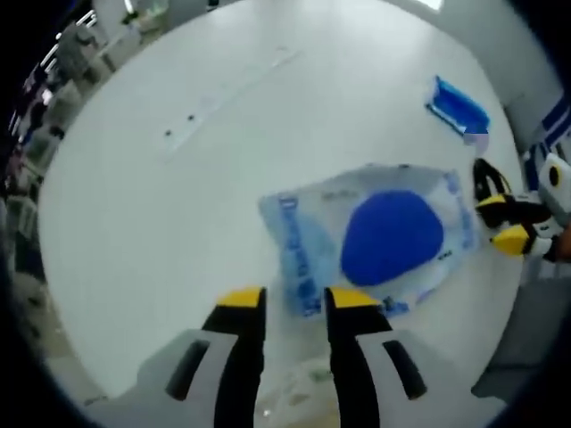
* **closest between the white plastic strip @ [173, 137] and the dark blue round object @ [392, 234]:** The dark blue round object
